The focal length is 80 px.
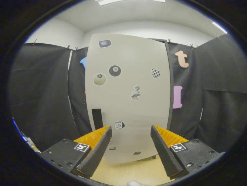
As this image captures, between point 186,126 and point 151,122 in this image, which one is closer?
point 151,122

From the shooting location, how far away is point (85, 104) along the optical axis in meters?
0.97

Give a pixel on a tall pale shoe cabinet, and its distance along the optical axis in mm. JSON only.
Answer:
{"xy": [129, 103], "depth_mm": 318}

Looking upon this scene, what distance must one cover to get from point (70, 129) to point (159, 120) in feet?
3.62

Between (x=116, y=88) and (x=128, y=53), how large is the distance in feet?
0.55

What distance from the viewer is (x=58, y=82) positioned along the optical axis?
0.83 m

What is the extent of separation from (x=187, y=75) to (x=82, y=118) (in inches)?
58.62

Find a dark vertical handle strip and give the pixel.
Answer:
(97, 118)

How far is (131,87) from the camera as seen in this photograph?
315 millimetres

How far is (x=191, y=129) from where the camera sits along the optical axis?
2.715 ft

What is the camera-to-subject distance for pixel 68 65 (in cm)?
96.3

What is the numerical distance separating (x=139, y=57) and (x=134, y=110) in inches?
9.59

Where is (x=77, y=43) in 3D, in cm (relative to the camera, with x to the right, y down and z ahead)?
(-85.6, -104.2, 109.4)

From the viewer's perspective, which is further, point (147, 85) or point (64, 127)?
point (64, 127)

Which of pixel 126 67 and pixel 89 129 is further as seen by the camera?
pixel 89 129

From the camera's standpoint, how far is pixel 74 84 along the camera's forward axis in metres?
1.00

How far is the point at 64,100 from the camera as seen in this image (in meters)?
0.90

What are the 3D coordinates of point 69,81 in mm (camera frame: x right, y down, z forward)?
(-764, -195, 1001)

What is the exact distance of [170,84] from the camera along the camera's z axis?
0.36 m

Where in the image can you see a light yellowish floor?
(129, 170)
